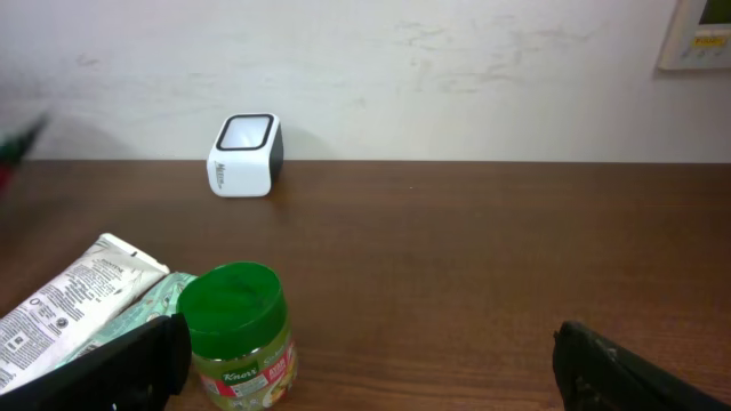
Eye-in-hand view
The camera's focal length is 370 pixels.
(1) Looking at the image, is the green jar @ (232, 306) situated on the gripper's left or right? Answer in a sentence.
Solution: To line up with the green jar @ (232, 306), the gripper must shift left.
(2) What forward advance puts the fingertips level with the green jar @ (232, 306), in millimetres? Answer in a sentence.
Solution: Measured along the approach axis, the fingertips are short of the green jar @ (232, 306) by 109mm.
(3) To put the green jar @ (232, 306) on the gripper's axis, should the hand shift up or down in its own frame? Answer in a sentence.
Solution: In the gripper frame, pointing straight at the green jar @ (232, 306) requires the gripper to move down.
